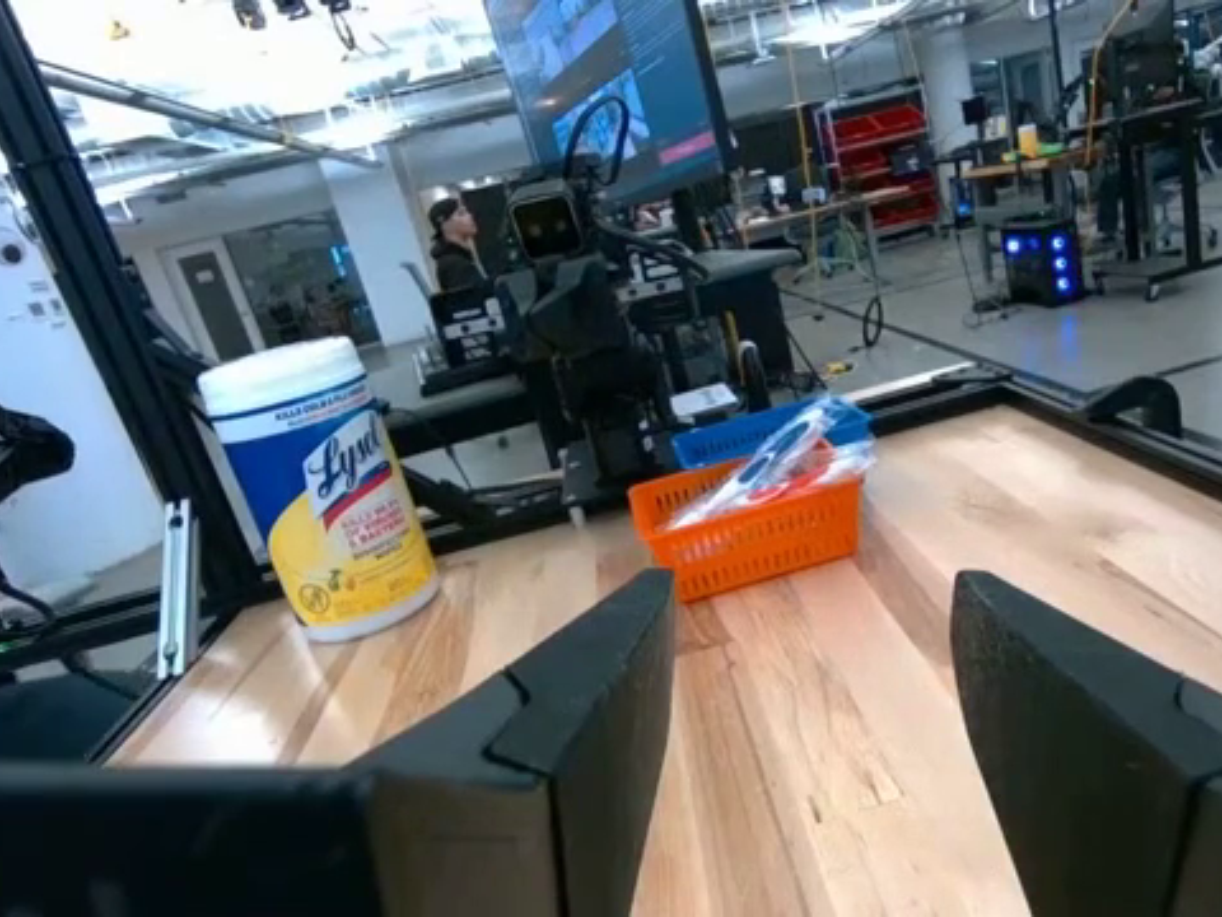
[request] Swinging the camera left or right: which one points it more away from the orange tray at 795,533?
[1] left
[2] right
[reply] [1] left
[request] Does the left side of the frame lie nearer to the wipes canister than the right side does?
[1] yes
[2] no
[reply] [1] yes
[request] Taking min over x of the image's centre point and the wipes canister, which would be picked, the object or the centre?
[1] the centre
[2] the object
[reply] [2] the object
